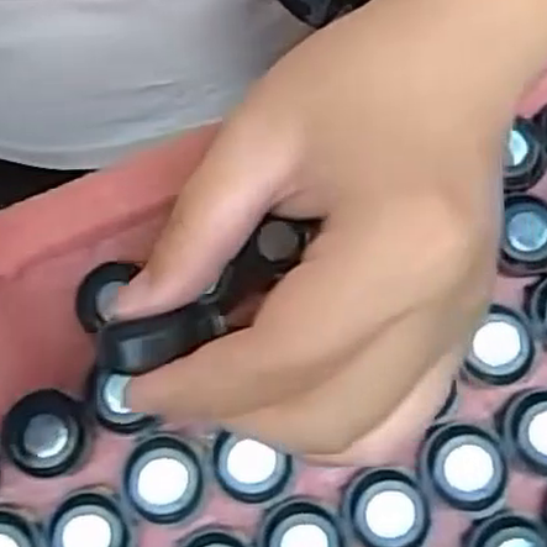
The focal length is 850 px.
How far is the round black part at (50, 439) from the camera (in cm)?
29.2
